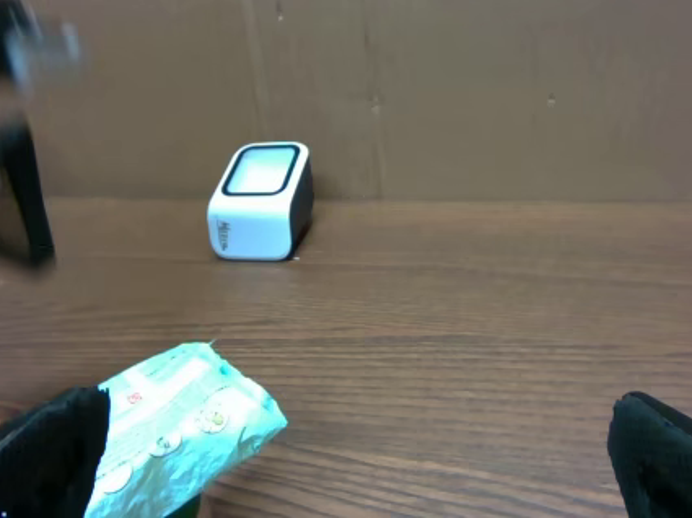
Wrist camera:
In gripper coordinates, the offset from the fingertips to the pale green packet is 0.067 meters left, 0.089 meters down and 0.089 meters forward.
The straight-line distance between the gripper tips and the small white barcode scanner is 0.437 meters.
